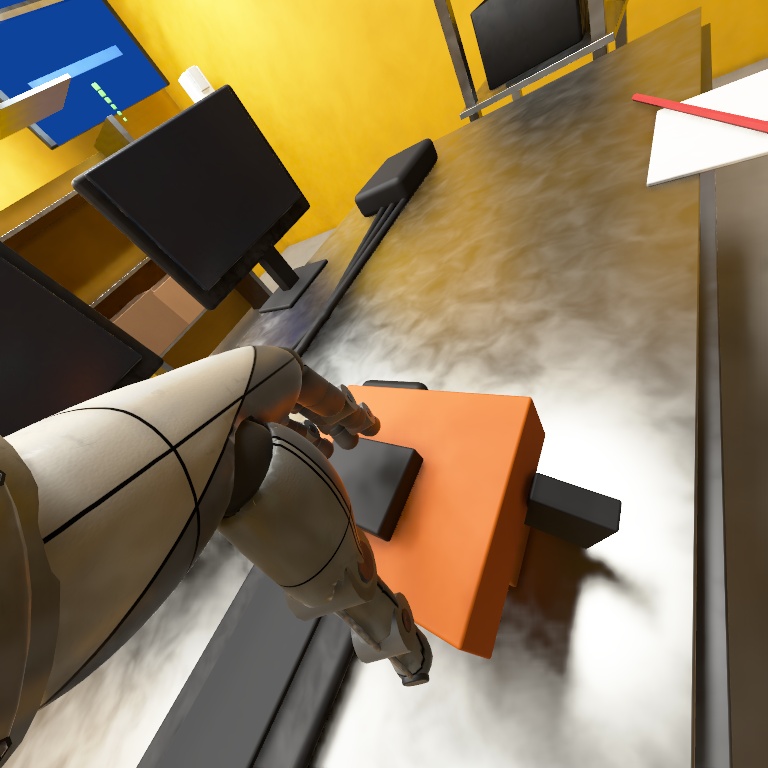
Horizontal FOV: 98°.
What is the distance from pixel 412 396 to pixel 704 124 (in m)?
0.683

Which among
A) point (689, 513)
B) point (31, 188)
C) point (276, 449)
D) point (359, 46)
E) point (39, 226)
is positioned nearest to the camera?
point (276, 449)

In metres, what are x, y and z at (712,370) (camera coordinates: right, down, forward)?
(0.345, -0.014, 0.349)

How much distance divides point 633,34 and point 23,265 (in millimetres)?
3220

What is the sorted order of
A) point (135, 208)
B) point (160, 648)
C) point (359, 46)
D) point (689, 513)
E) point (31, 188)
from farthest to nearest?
point (31, 188) > point (359, 46) > point (135, 208) > point (160, 648) > point (689, 513)

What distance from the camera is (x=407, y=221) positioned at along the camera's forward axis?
937 millimetres

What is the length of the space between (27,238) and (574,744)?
375.3 cm

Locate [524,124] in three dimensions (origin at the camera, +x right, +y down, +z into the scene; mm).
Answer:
(400, -740, 947)

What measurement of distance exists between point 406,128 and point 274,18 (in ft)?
4.410

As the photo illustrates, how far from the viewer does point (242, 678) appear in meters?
0.323

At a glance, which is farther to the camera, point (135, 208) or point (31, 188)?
point (31, 188)

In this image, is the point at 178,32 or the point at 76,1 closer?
the point at 76,1

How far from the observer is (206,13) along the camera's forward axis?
2932 mm

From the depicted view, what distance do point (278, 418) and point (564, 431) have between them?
0.323 m

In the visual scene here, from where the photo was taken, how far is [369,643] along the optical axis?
0.362ft

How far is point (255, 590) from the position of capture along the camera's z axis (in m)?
0.390

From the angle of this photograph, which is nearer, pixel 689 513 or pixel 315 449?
pixel 315 449

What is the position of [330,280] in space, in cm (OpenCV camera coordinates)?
(-15.4, -29.7, 95.4)

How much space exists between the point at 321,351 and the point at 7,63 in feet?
13.234

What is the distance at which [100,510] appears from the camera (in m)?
0.048

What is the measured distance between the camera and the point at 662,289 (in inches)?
15.23

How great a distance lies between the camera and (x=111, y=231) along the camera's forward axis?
2.824 m

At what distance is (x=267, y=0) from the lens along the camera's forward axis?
266.7 centimetres
